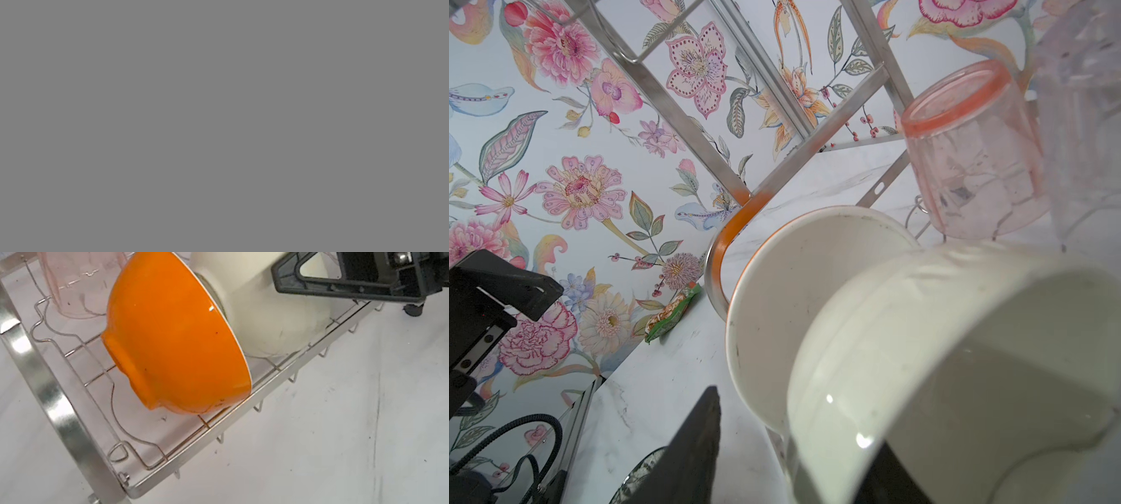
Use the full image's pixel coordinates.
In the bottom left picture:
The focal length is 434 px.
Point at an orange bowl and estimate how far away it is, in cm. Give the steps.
Location: (168, 335)
Edge pixels: (122, 270), (217, 409)
Apparent size = sqrt((217 - 122)^2 + (409 - 270)^2) = 168 px
Physical size ≈ 9.7 cm
Distance = focal length * physical size / apparent size = 434 * 9.7 / 168 = 25.1 cm
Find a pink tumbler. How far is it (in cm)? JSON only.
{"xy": [71, 262], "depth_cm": 33.9}
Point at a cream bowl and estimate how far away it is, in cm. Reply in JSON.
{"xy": [248, 254], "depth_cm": 27.3}
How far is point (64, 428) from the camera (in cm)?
20.1
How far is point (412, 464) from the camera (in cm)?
31.4
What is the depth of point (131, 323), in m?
0.25
